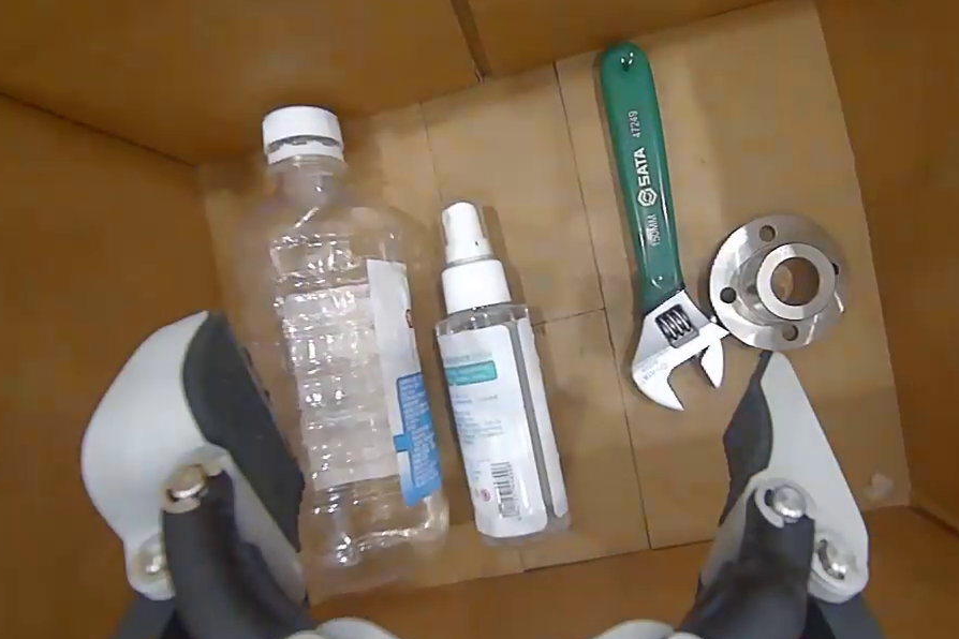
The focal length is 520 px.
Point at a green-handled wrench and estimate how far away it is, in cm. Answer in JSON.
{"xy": [651, 232], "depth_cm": 21.4}
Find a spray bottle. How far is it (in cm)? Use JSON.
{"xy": [486, 390], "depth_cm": 19.6}
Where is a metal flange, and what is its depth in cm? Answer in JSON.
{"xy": [776, 283], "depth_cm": 21.7}
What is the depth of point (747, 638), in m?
0.064
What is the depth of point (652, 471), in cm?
23.2
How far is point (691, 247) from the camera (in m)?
0.225
